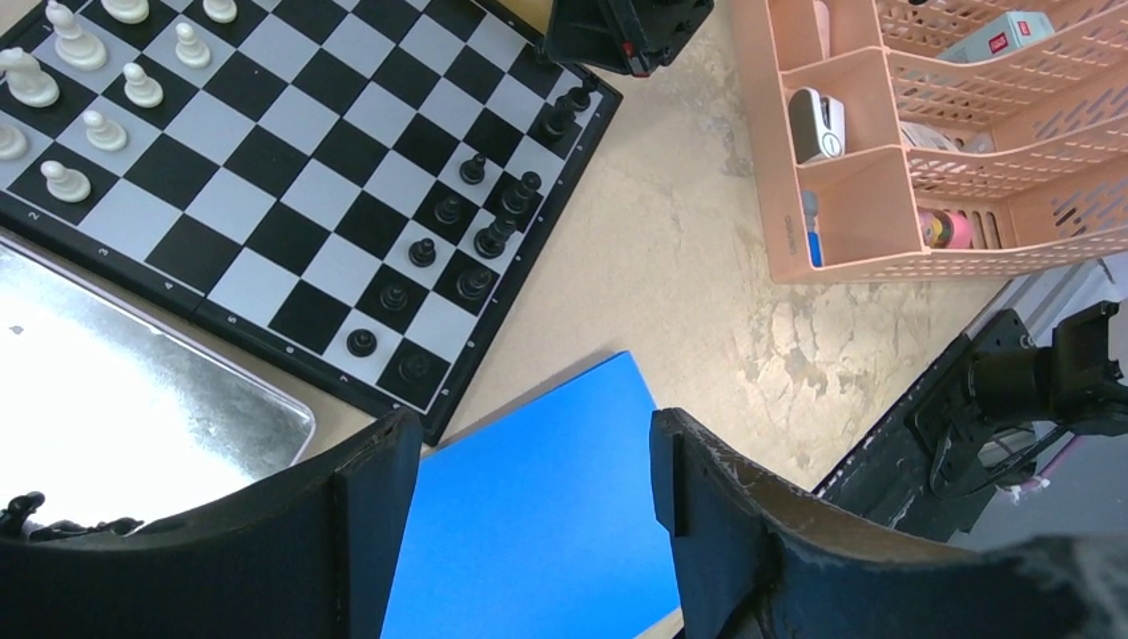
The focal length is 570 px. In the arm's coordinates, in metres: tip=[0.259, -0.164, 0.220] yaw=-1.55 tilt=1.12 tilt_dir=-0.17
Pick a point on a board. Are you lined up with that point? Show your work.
Board: pixel (256, 212)
Going straight down, the gripper lands at: (430, 448)
Error right in the picture ≈ -0.102 m
Error up in the picture ≈ 0.122 m
Picture right, in the arm's axes = (cos(yaw), sin(yaw)) = (cos(-1.55), sin(-1.55)) = (0.021, -1.000)
Picture up, in the arm's axes = (-sin(yaw), cos(yaw)) = (1.000, 0.021)
Move = error right × picture right + error up × picture up = -0.102 × (0.021, -1.000) + 0.122 × (1.000, 0.021) = (0.120, 0.105) m
Goal = tip + move = (0.259, -0.164) + (0.120, 0.105) = (0.379, -0.059) m
Distance to move = √(0.120² + 0.105²) = 0.159 m
Lined up (within 0.02 m)? 0.159 ≥ 0.02, so no
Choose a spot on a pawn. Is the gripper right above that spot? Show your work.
Pawn: pixel (68, 185)
Going straight down, the gripper lands at: (430, 448)
Error right in the picture ≈ -0.181 m
Error up in the picture ≈ 0.118 m
Picture right, in the arm's axes = (cos(yaw), sin(yaw)) = (cos(-1.55), sin(-1.55)) = (0.021, -1.000)
Picture up, in the arm's axes = (-sin(yaw), cos(yaw)) = (1.000, 0.021)
Move = error right × picture right + error up × picture up = -0.181 × (0.021, -1.000) + 0.118 × (1.000, 0.021) = (0.114, 0.183) m
Goal = tip + move = (0.259, -0.164) + (0.114, 0.183) = (0.373, 0.019) m
Distance to move = √(0.114² + 0.183²) = 0.216 m
Lined up (within 0.02 m)? 0.216 ≥ 0.02, so no
